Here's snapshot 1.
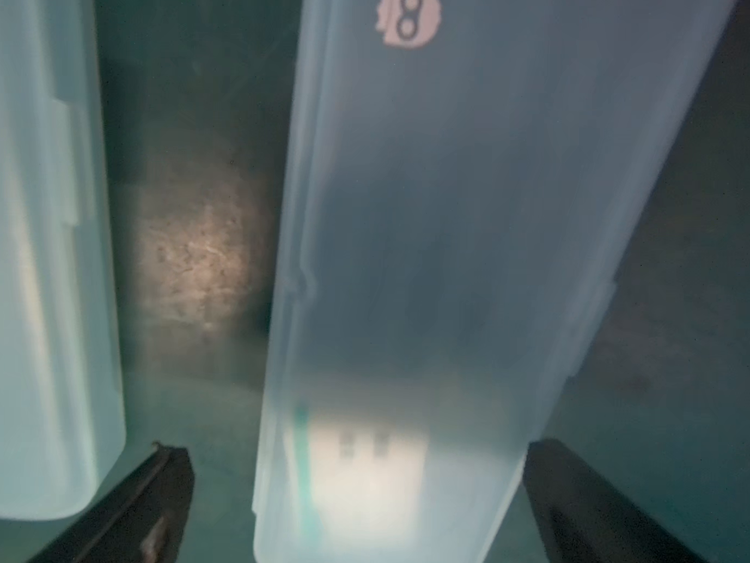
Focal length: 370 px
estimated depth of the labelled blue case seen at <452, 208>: 93 mm.
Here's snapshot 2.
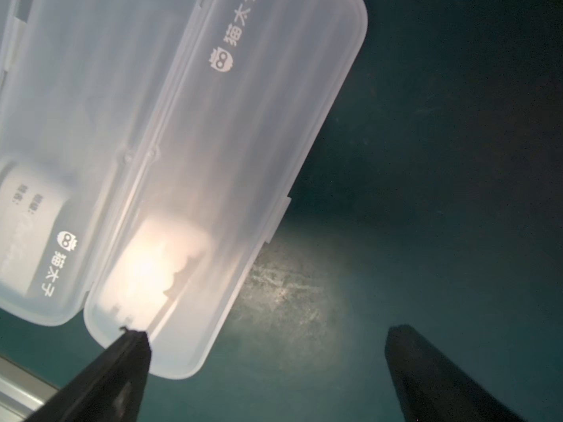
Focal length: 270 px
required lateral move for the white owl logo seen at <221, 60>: Left.
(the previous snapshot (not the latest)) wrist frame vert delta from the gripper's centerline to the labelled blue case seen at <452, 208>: 59 mm up.
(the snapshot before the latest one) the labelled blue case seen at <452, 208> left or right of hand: Right.
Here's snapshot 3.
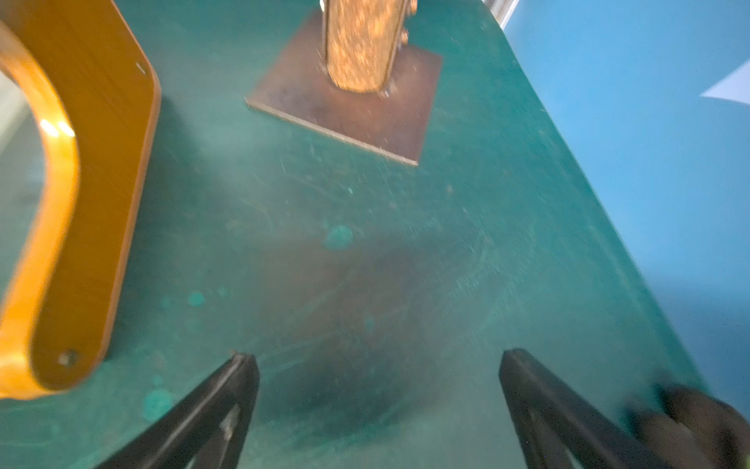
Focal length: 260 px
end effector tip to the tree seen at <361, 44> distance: 221 mm.
